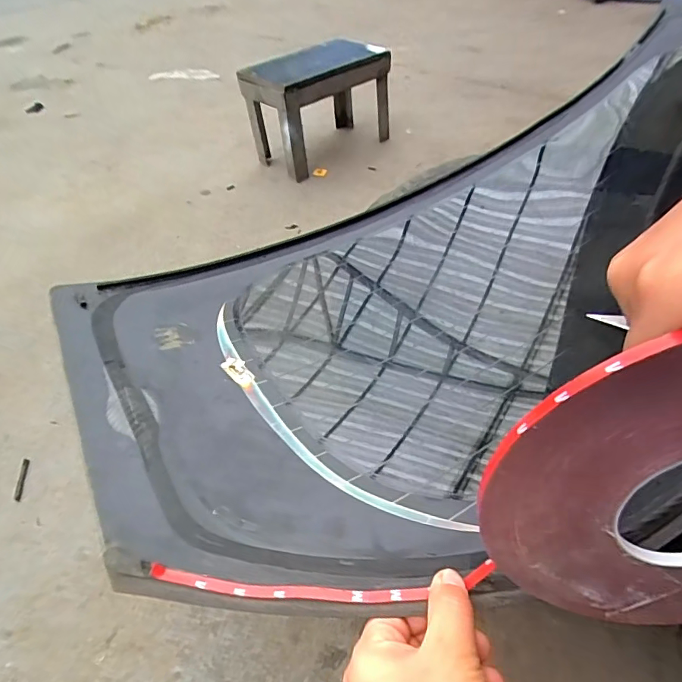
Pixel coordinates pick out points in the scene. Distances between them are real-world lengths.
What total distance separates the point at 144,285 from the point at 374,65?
2.964 feet

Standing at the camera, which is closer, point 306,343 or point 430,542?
point 430,542

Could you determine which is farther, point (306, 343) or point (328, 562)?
point (306, 343)

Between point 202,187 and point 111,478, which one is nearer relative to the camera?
point 111,478

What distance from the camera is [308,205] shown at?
3.362ft

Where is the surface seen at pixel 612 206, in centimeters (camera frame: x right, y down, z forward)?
(34.1, -16.9, 57.3)

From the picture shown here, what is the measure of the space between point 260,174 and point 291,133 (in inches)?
6.26

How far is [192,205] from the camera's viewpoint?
105.7 centimetres

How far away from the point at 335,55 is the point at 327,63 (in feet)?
0.11

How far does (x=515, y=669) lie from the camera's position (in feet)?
1.44

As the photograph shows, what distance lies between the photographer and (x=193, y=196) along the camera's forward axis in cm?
108.1

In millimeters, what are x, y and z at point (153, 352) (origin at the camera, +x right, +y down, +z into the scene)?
(-160, 9, 388)

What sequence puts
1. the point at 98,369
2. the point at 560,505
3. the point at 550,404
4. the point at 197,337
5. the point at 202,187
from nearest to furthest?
the point at 550,404 → the point at 560,505 → the point at 98,369 → the point at 197,337 → the point at 202,187

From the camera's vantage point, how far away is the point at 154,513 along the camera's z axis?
0.28m

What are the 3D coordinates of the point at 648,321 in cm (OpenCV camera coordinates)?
(11.6, -0.8, 17.2)

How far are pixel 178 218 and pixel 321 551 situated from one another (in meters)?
0.92

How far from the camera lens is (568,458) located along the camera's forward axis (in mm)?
197

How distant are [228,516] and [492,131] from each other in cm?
124.5

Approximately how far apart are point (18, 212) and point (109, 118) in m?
0.54

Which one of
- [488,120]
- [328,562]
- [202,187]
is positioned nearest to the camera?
[328,562]

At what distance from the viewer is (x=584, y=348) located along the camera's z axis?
0.42 m

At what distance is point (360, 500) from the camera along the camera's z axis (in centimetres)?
30.5

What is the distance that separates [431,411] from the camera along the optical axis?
0.33 m
